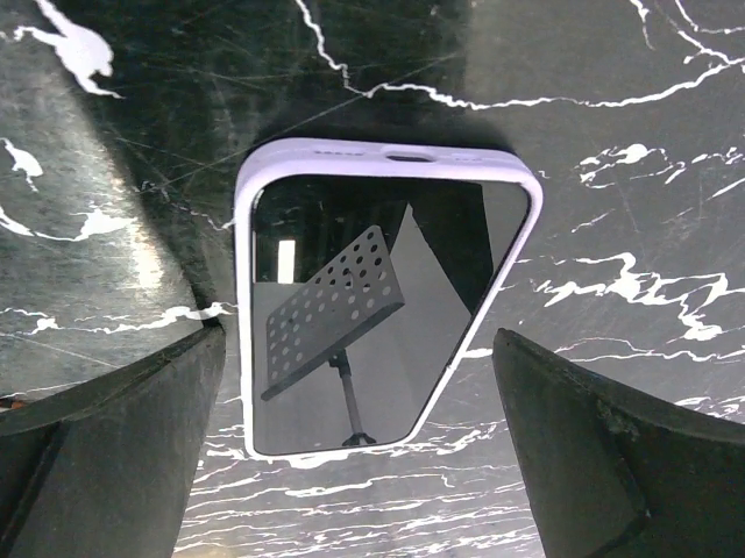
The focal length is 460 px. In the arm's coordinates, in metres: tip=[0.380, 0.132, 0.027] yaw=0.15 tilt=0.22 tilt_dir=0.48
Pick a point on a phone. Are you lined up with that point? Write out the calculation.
Phone: pixel (378, 249)
Spot straight below the gripper: (358, 338)
Error right in the image: about 0.005 m
Error up in the image: about 0.040 m
Image right, in the arm's axes = (cos(yaw), sin(yaw)) = (cos(0.15), sin(0.15)) = (0.989, 0.149)
Image up, in the arm's axes = (-sin(yaw), cos(yaw)) = (-0.149, 0.989)
Move = error right * image right + error up * image up = 0.005 * (0.989, 0.149) + 0.040 * (-0.149, 0.989) = (-0.001, 0.040) m
Target = tip + move = (0.380, 0.132) + (-0.001, 0.040) = (0.379, 0.172) m
Length of the move = sqrt((-0.001)^2 + 0.040^2) = 0.040 m
Lined up (within 0.02 m)? 0.040 >= 0.02, so no
